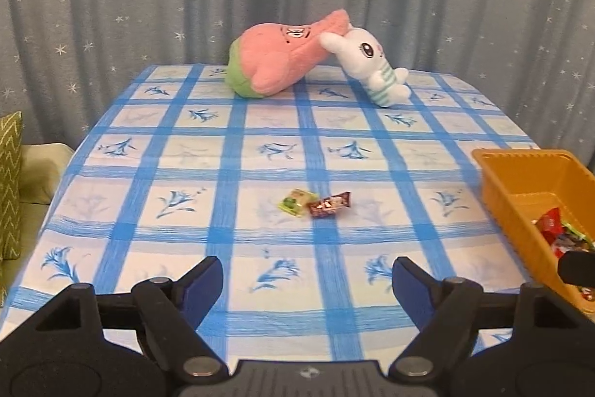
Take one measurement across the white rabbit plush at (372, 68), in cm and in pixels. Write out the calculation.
Actual size ≈ 16.4 cm
Edge pixels: (341, 35), (406, 103)
Size in pixels = √((406 − 341)² + (103 − 35)²) = 94 px
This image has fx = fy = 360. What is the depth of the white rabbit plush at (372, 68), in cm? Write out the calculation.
Depth = focal length × actual size ÷ size in pixels = 360 × 16.4 ÷ 94 = 62.8 cm
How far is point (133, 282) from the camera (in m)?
0.311
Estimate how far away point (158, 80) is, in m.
0.697
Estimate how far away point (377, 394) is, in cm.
5.3
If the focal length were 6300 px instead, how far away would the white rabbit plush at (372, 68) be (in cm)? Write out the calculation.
Depth = focal length × actual size ÷ size in pixels = 6300 × 16.4 ÷ 94 = 1099.1 cm
